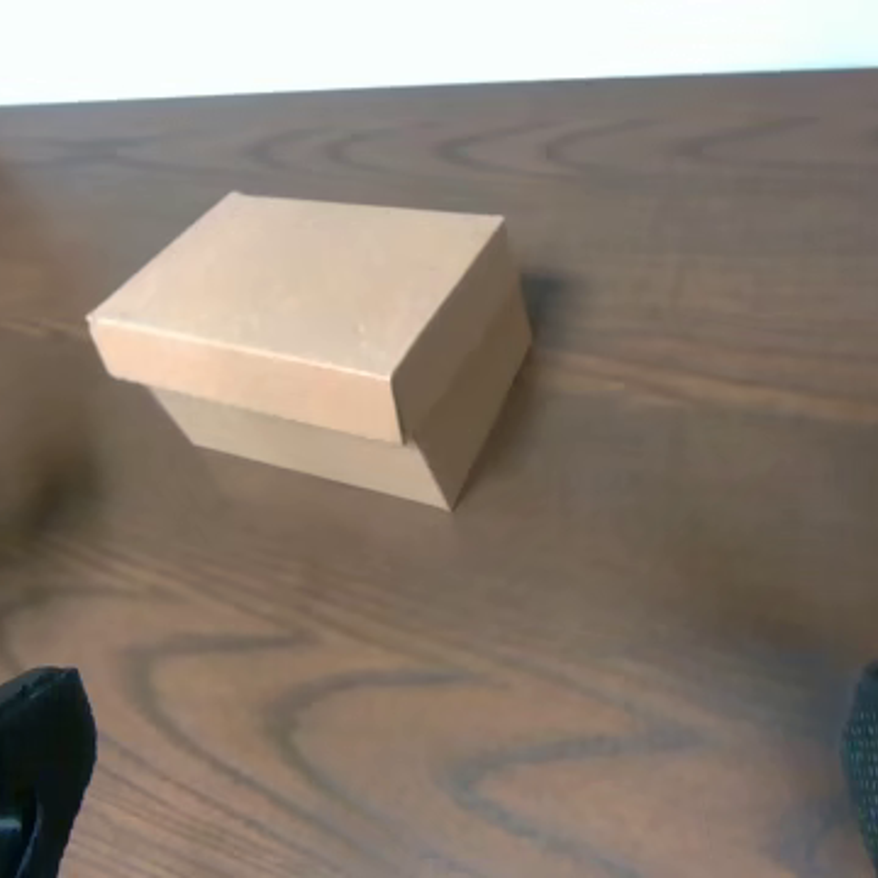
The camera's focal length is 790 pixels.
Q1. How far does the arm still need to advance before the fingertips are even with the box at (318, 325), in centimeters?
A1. ~30.2 centimeters

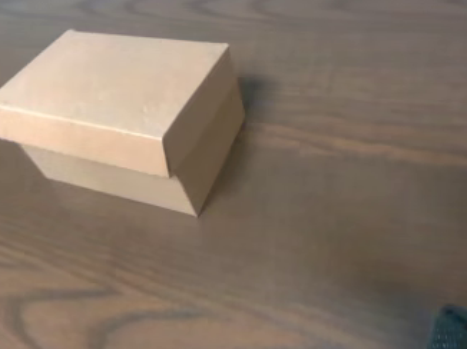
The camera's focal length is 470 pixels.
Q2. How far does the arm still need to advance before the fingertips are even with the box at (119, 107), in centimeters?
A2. ~30.2 centimeters

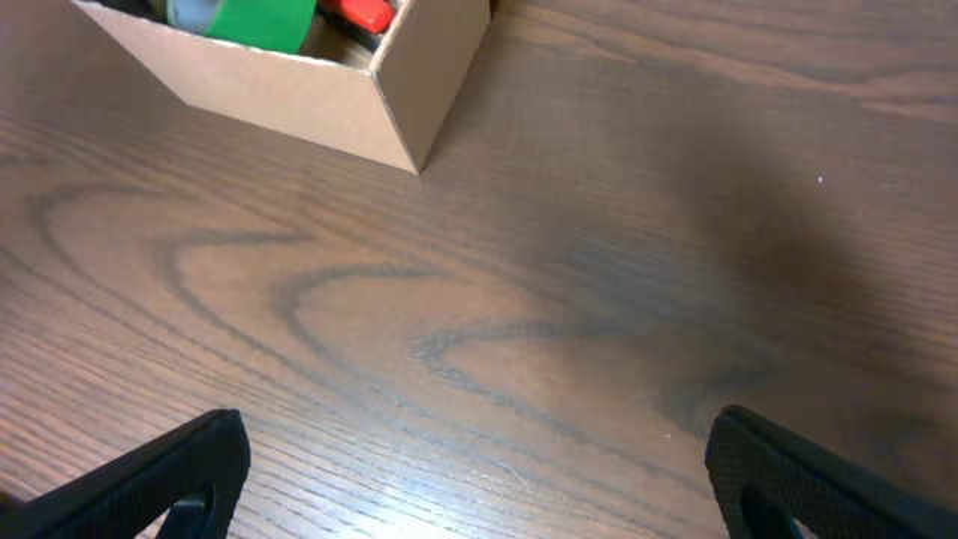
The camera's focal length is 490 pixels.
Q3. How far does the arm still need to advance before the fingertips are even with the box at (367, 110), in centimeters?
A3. ~20.0 centimeters

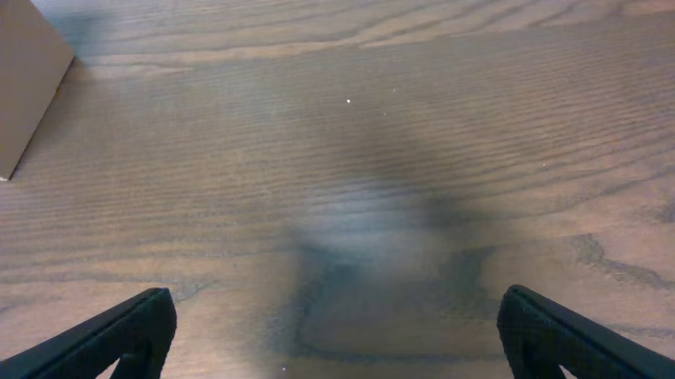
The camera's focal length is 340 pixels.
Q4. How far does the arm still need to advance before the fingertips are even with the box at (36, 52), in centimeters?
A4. ~20.6 centimeters

